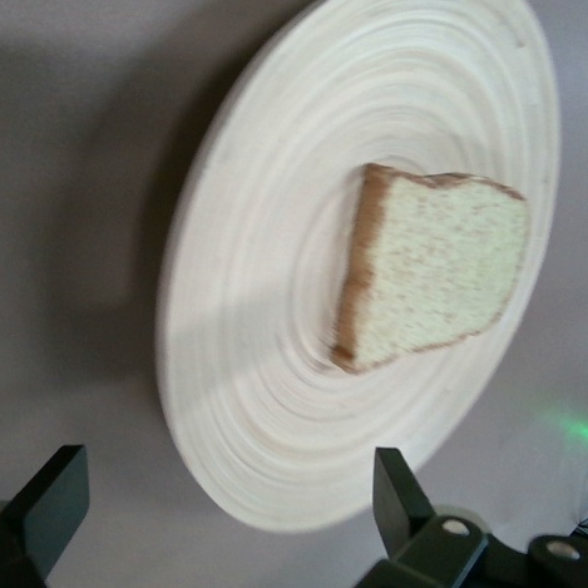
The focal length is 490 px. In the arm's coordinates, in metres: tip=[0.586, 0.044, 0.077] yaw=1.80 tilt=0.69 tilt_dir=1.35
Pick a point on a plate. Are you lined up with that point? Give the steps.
Plate: at (270, 364)
Spot straight below the gripper: (173, 417)
Gap right in the image: about 0.070 m
Gap up in the image: about -0.012 m (measured parallel to the ground, though from here the point appears above the landing spot)
Image right, in the arm's axes = (cos(yaw), sin(yaw)) = (cos(1.80), sin(1.80)) = (-0.227, 0.974)
Image up, in the arm's axes = (-sin(yaw), cos(yaw)) = (-0.974, -0.227)
Move = gap right * image right + gap up * image up = 0.070 * (-0.227, 0.974) + (-0.012) * (-0.974, -0.227) = (-0.004, 0.071) m
Goal = tip + move = (0.586, 0.044) + (-0.004, 0.071) = (0.582, 0.115) m
Length of the move = sqrt((-0.004)^2 + 0.071^2) = 0.071 m
Lined up (within 0.02 m)? 0.071 >= 0.02, so no
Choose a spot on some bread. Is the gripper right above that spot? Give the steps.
Bread: at (439, 268)
Spot straight below the gripper: (173, 417)
Gap right in the image: about 0.185 m
Gap up in the image: about 0.023 m
Image right, in the arm's axes = (cos(yaw), sin(yaw)) = (cos(1.80), sin(1.80)) = (-0.227, 0.974)
Image up, in the arm's axes = (-sin(yaw), cos(yaw)) = (-0.974, -0.227)
Move = gap right * image right + gap up * image up = 0.185 * (-0.227, 0.974) + 0.023 * (-0.974, -0.227) = (-0.064, 0.175) m
Goal = tip + move = (0.586, 0.044) + (-0.064, 0.175) = (0.522, 0.219) m
Length of the move = sqrt((-0.064)^2 + 0.175^2) = 0.186 m
Lined up (within 0.02 m)? 0.186 >= 0.02, so no
